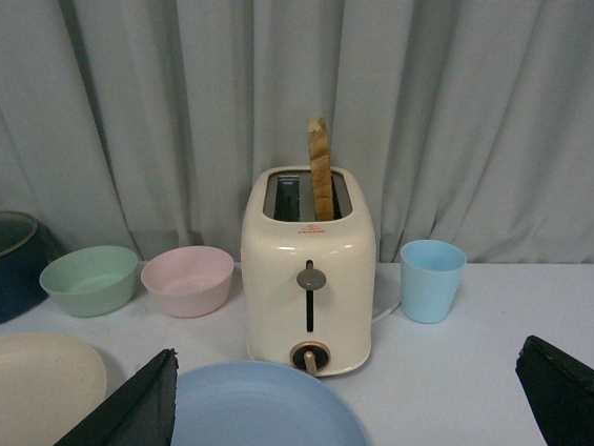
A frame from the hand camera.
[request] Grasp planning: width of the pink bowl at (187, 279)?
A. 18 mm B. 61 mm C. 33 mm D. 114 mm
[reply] D
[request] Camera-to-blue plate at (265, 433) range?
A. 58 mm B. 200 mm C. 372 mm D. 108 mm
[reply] C
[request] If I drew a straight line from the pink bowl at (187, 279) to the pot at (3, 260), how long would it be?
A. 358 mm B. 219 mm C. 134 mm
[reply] B
